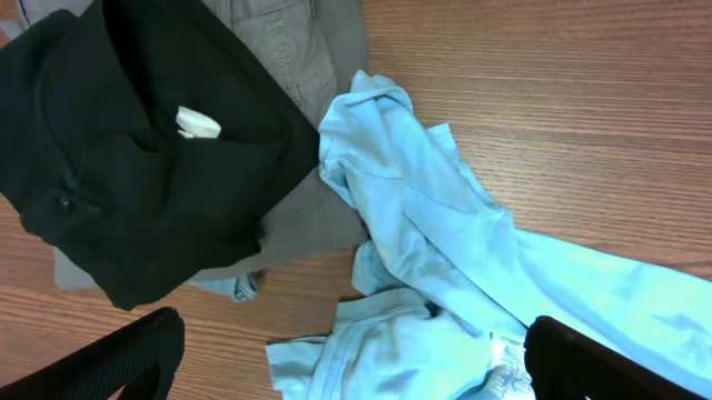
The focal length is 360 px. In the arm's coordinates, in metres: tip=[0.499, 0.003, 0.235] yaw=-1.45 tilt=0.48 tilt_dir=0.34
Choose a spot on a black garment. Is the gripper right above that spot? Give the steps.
Black garment: pixel (149, 200)
Spot straight below the gripper: (382, 245)
Offset right in the picture ≈ -0.160 m
Offset up in the picture ≈ 0.034 m
Picture right, in the arm's axes = (cos(yaw), sin(yaw)) = (cos(-1.45), sin(-1.45)) = (0.121, -0.993)
Picture up, in the arm's axes = (-sin(yaw), cos(yaw)) = (0.993, 0.121)
Move = offset right * picture right + offset up * picture up = -0.160 * (0.121, -0.993) + 0.034 * (0.993, 0.121) = (0.014, 0.163) m
New position = tip + move = (0.499, 0.003) + (0.014, 0.163) = (0.513, 0.166) m
Length of the move = sqrt(0.014^2 + 0.163^2) = 0.164 m
Lined up (within 0.02 m)? 0.164 >= 0.02, so no
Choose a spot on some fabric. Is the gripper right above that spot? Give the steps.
Fabric: pixel (503, 276)
Spot straight below the gripper: (382, 245)
Offset right in the picture ≈ 0.098 m
Offset up in the picture ≈ -0.025 m
Picture right, in the arm's axes = (cos(yaw), sin(yaw)) = (cos(-1.45), sin(-1.45)) = (0.121, -0.993)
Picture up, in the arm's axes = (-sin(yaw), cos(yaw)) = (0.993, 0.121)
Move = offset right * picture right + offset up * picture up = 0.098 * (0.121, -0.993) + (-0.025) * (0.993, 0.121) = (-0.013, -0.100) m
New position = tip + move = (0.499, 0.003) + (-0.013, -0.100) = (0.486, -0.097) m
Length of the move = sqrt((-0.013)^2 + (-0.100)^2) = 0.101 m
Lined up (within 0.02 m)? 0.101 >= 0.02, so no
